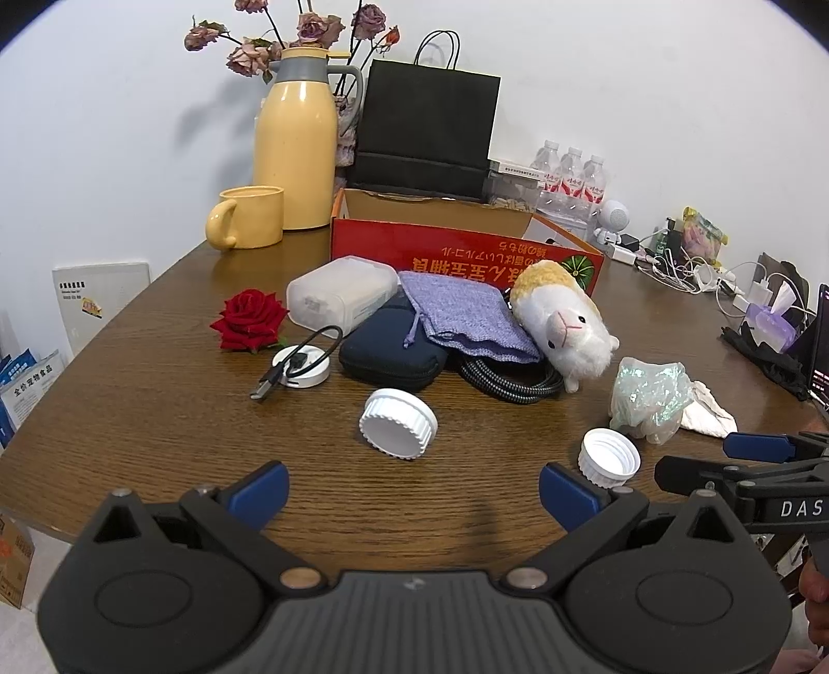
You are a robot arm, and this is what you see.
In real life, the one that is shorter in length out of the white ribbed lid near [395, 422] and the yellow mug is the white ribbed lid.
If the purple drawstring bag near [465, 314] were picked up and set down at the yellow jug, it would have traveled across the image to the left.
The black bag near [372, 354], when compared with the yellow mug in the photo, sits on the right.
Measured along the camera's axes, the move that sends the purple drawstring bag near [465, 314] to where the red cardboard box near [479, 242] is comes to 0.031 meters right, 0.096 meters up and 0.107 meters forward.
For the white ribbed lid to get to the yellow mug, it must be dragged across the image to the left.
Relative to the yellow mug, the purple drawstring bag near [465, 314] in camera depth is closer.
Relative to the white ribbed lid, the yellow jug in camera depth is farther.
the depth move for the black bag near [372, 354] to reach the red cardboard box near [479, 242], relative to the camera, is farther
